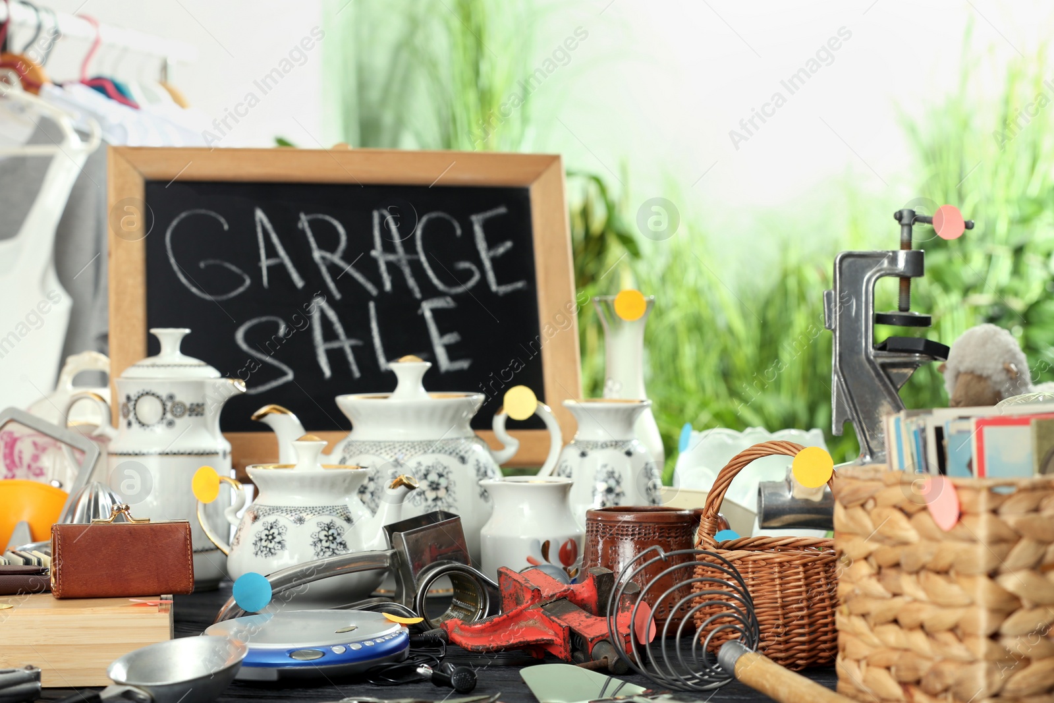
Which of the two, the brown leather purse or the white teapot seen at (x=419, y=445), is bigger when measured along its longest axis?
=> white teapot
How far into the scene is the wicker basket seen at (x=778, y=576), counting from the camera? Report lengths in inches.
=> 35.4
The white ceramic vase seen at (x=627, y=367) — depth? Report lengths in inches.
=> 50.8
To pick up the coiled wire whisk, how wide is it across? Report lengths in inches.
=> 3.8
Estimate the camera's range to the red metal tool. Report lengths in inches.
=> 35.7
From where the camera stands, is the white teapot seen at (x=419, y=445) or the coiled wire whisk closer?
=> coiled wire whisk
